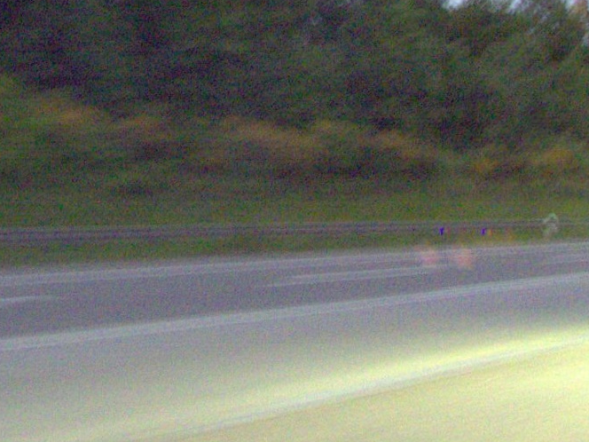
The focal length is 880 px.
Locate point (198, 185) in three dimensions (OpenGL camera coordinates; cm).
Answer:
(-362, 127, -3303)

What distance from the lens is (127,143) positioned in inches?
1221

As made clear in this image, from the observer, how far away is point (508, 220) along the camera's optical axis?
41514 mm

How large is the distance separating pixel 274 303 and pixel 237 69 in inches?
1666

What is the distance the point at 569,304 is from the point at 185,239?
1682 centimetres

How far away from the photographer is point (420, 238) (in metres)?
36.6

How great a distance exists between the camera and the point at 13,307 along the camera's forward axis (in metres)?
12.2

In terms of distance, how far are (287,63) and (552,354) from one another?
43038 mm

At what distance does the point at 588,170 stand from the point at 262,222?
113ft

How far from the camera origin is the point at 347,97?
5289cm

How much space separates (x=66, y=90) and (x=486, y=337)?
27.5 metres

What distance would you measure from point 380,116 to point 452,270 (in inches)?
1398

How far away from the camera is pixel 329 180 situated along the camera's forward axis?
129ft

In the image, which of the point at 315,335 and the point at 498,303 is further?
the point at 498,303

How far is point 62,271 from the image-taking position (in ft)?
64.0

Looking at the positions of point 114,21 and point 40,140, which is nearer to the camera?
point 40,140

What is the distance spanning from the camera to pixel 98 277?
58.3 feet

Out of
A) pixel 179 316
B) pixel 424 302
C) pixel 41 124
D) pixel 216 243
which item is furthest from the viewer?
pixel 41 124

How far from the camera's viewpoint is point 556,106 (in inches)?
2997

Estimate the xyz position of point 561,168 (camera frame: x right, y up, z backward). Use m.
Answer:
(16.08, 3.16, -58.40)

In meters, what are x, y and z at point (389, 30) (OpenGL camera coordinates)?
(6.77, 13.47, -66.78)

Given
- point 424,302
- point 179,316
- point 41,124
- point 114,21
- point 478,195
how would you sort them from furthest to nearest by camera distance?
1. point 478,195
2. point 114,21
3. point 41,124
4. point 424,302
5. point 179,316

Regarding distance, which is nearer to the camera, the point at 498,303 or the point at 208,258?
the point at 498,303
